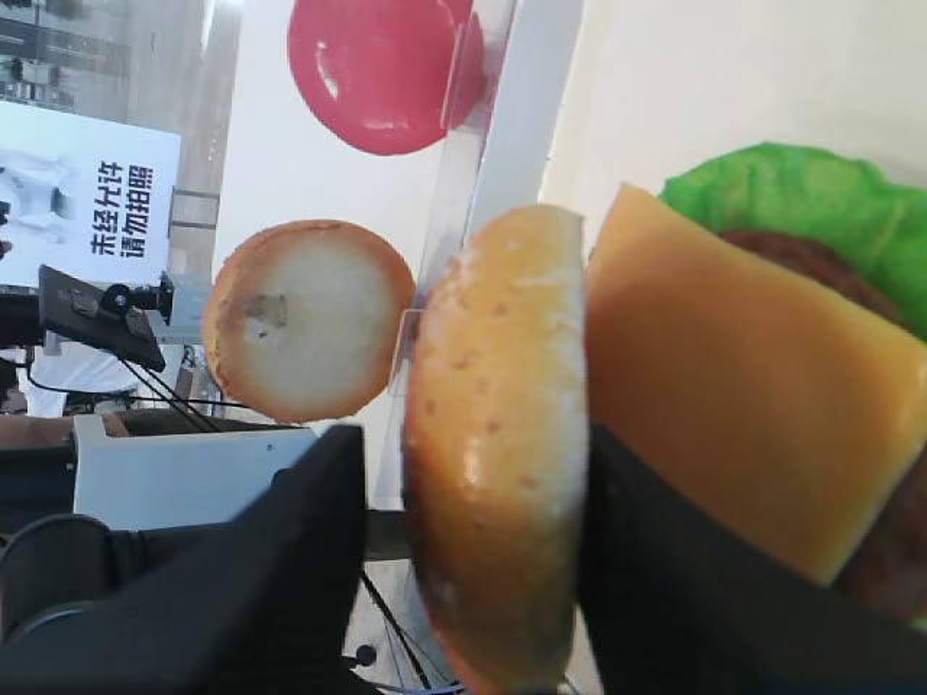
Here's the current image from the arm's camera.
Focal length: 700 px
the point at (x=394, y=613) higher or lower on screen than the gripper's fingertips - Lower
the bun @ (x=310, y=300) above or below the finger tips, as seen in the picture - Above
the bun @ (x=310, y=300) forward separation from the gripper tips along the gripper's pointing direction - 18.4 cm
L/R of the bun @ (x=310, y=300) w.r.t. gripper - Left
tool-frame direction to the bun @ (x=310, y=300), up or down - Down
